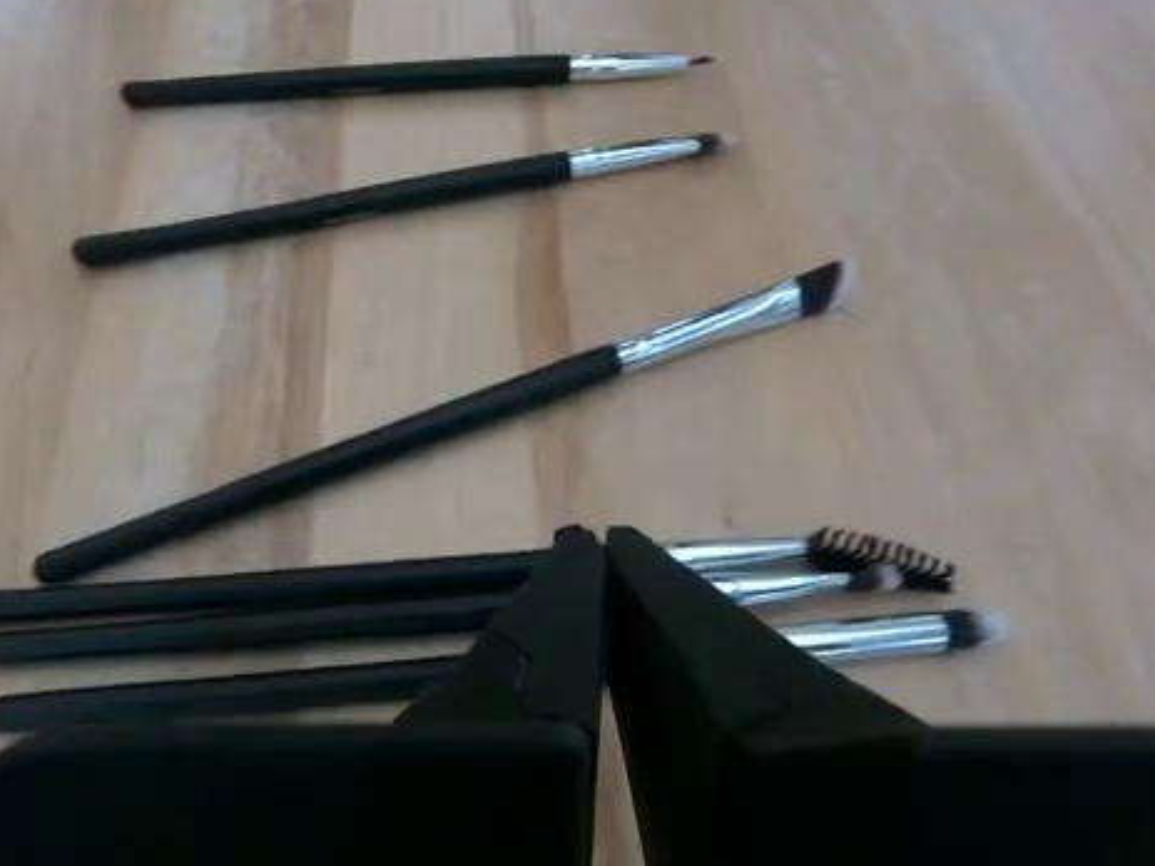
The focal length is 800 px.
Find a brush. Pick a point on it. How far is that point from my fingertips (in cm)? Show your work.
Where the fingertips would meet: at (594, 557), depth ≈ 10.9 cm
Brush: at (807, 294), depth ≈ 15.9 cm
Ahead = object depth - fingertip depth = 15.9 - 10.9 = 5.0 cm
Right of the fingertips ≈ 4.7 cm
Down from the fingertips ≈ -4.4 cm
Distance = √(ahead² + right² + down²) = √(5.0² + 4.7² + (-4.4)²) = 8.2 cm
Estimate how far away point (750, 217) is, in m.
0.171
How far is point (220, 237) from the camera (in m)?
0.162
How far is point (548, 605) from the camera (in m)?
0.078
